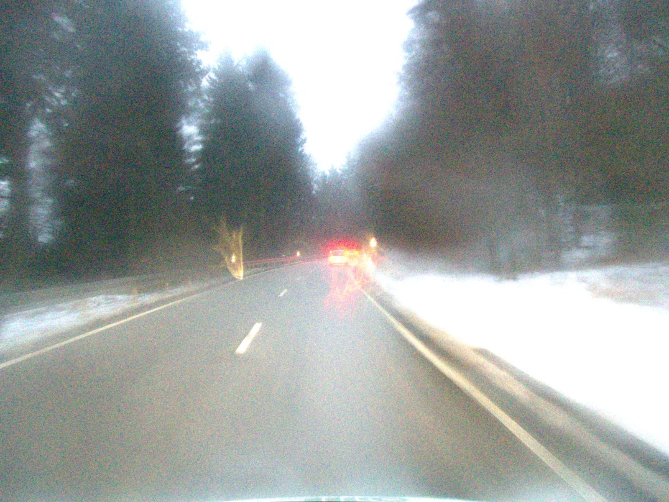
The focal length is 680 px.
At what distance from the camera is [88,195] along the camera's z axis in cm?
2807

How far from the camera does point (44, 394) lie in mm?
6998

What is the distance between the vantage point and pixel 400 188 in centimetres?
6384

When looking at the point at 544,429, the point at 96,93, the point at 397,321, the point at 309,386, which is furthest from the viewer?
the point at 96,93

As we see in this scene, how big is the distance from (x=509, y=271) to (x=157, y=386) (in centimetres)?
1817

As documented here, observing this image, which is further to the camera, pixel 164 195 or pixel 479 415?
pixel 164 195

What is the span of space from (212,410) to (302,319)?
8901mm

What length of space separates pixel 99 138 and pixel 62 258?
5135mm

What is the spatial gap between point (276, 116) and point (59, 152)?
4065 cm

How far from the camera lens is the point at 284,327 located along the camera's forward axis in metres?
13.5

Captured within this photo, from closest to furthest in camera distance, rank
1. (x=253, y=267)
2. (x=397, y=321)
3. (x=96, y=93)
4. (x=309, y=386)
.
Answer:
(x=309, y=386) → (x=397, y=321) → (x=96, y=93) → (x=253, y=267)

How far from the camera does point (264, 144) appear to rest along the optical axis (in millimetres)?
63592

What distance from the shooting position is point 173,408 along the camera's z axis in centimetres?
656

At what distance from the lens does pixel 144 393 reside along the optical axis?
7241mm

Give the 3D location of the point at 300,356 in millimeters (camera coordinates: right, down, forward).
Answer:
(-508, 1484, 9994)

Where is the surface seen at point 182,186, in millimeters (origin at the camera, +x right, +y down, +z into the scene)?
(-8769, -3523, 38674)

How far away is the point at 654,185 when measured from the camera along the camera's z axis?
13825 millimetres

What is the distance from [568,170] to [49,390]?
21.6m

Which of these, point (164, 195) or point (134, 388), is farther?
point (164, 195)

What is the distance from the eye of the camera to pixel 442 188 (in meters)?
33.6

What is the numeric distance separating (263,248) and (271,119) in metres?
11.7

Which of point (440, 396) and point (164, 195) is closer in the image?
point (440, 396)

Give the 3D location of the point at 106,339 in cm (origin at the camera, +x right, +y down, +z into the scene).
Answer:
(-389, 143, 1145)
